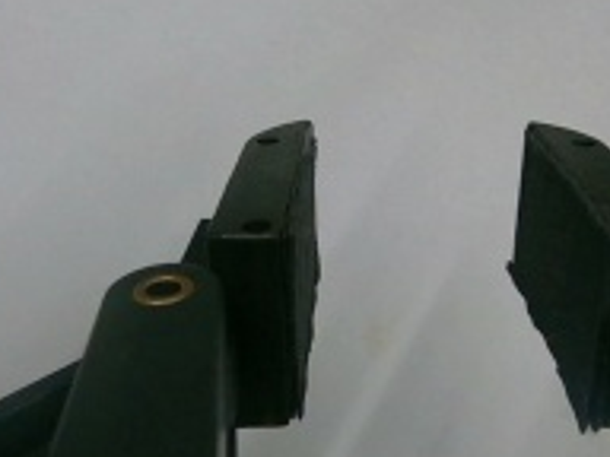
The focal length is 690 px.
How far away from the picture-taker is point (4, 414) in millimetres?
73

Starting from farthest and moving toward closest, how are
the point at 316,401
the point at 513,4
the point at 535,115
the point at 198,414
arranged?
1. the point at 513,4
2. the point at 535,115
3. the point at 316,401
4. the point at 198,414

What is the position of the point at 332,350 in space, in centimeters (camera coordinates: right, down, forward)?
(0.6, 2.7, 15.6)

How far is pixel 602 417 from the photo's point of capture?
85mm

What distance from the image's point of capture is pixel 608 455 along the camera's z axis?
0.148 m

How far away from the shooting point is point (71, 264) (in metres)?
0.161

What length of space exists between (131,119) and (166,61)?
21 mm

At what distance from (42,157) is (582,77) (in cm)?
15.5

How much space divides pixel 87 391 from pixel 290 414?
0.100 feet

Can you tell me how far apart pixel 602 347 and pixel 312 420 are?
0.260ft

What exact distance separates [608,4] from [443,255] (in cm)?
11.9

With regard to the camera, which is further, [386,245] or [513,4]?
[513,4]

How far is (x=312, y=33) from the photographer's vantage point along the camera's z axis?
203mm

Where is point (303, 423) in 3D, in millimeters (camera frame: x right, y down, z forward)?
(0, 41, 147)

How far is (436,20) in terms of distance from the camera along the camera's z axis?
21.0cm

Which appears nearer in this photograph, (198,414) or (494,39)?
(198,414)

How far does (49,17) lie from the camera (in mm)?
197

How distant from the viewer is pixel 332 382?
15.2cm

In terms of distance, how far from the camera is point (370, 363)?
0.154 metres

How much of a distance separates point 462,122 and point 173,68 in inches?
3.20

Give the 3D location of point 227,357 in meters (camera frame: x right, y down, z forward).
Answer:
(-0.008, 0.013, 0.074)

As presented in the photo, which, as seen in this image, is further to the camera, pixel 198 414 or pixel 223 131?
pixel 223 131

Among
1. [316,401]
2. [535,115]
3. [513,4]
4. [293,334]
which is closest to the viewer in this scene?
[293,334]
